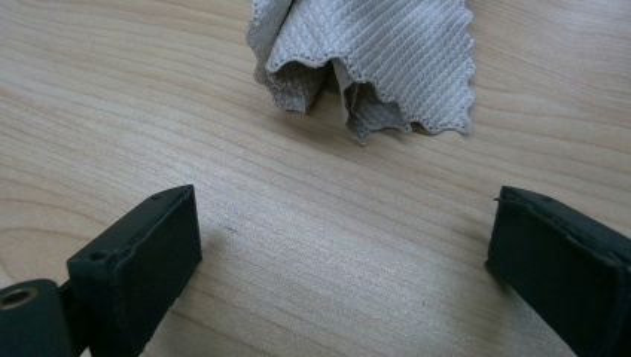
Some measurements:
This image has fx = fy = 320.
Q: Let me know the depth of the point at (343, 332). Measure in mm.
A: 87 mm
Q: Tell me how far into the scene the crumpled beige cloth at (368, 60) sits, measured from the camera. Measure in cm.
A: 9.7 cm
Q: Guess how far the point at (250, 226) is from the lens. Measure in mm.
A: 101 mm
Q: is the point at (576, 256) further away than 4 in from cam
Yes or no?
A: no
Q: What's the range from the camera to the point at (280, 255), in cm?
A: 9.7 cm
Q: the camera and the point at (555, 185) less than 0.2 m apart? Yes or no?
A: yes
